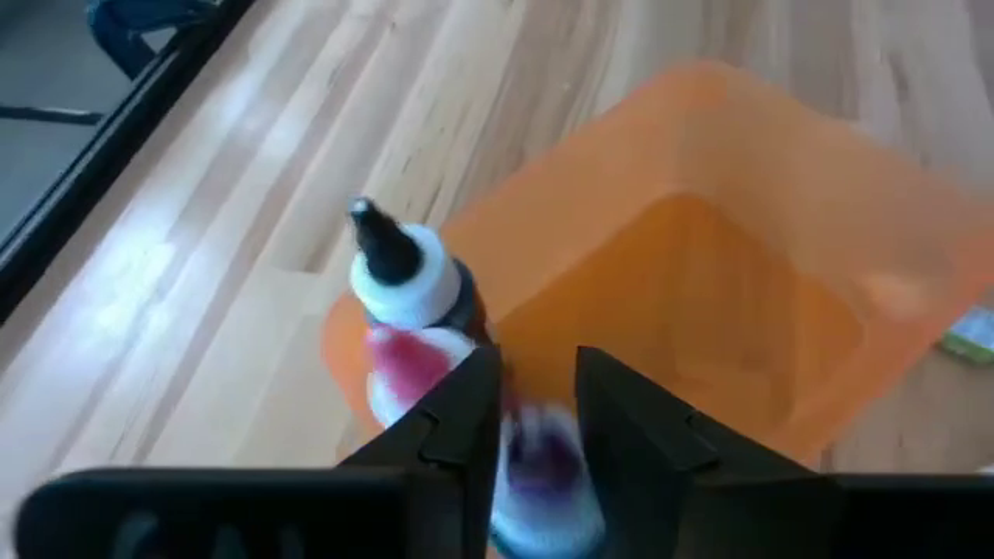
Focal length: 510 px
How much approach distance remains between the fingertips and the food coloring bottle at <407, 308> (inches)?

0.9

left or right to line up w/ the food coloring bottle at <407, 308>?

left

